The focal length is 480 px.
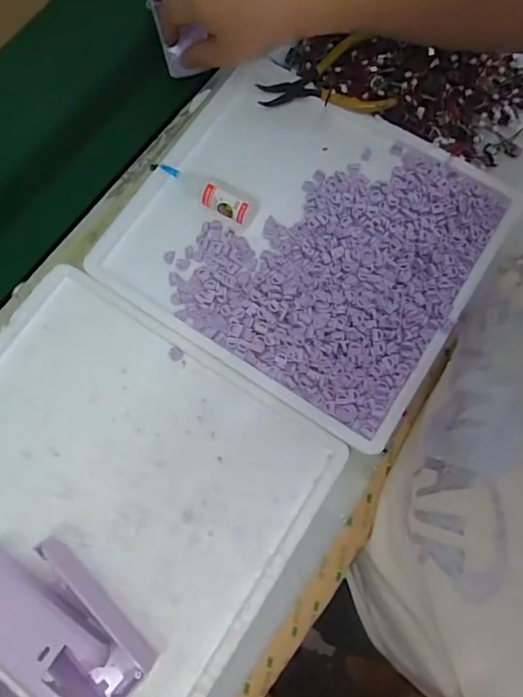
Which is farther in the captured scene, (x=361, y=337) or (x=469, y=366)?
(x=361, y=337)

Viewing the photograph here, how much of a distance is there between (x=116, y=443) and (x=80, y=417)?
35 mm

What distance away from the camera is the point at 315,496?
34.2cm

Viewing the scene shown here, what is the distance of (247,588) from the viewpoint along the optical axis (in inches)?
12.91

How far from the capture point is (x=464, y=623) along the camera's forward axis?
0.744 ft

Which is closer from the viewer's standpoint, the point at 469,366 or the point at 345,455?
the point at 469,366

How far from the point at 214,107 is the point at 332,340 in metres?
0.24

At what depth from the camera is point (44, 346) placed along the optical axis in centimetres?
36.9

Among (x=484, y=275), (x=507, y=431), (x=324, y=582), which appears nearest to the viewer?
(x=507, y=431)

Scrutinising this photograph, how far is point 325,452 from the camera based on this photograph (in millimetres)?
353

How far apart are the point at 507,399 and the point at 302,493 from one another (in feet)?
0.53

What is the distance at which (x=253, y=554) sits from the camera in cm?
33.6

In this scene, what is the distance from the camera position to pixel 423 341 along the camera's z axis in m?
0.37

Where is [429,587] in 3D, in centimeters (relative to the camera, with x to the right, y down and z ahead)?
(8.6, 12.3, 25.2)

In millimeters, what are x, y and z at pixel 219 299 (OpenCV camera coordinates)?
(-33, -38, 376)

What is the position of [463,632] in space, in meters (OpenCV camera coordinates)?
(0.094, 0.132, 0.228)

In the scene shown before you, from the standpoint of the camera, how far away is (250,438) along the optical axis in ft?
1.17

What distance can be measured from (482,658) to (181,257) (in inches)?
12.52

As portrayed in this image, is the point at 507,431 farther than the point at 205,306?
No

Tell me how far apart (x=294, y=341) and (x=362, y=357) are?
0.05m

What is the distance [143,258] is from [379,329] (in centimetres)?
19.7

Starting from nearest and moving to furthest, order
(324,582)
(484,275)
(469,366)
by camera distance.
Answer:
(469,366) → (324,582) → (484,275)

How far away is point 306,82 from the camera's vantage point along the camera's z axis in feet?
1.38
